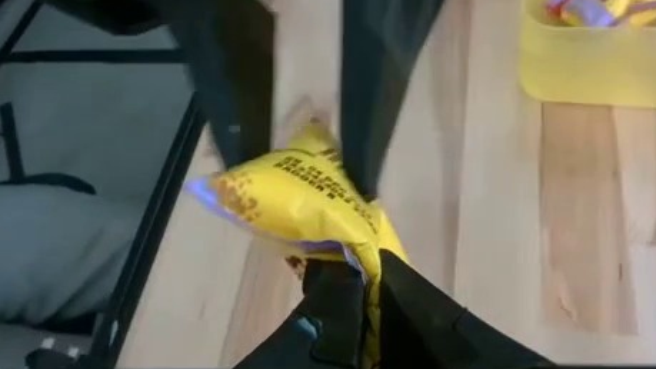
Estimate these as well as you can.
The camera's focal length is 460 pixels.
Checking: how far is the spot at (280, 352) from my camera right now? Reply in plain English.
From where the picture was taken, the spot at (280, 352) is about 0.06 metres away.
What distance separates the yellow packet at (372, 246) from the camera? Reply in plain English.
The camera is separated from the yellow packet at (372, 246) by 0.10 metres.
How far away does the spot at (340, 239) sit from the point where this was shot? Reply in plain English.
The range from the camera to the spot at (340, 239) is 0.10 metres.
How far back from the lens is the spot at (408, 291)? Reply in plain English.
The estimated depth of the spot at (408, 291) from the camera is 0.08 metres.
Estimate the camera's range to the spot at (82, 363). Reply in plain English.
Seen from the camera, the spot at (82, 363) lies at a depth of 0.27 metres.
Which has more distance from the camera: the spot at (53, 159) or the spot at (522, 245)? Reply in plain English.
Of the spot at (522, 245) and the spot at (53, 159), the more remote from the camera is the spot at (53, 159).
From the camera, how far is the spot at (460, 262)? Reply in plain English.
The distance from the camera to the spot at (460, 262) is 0.26 metres.
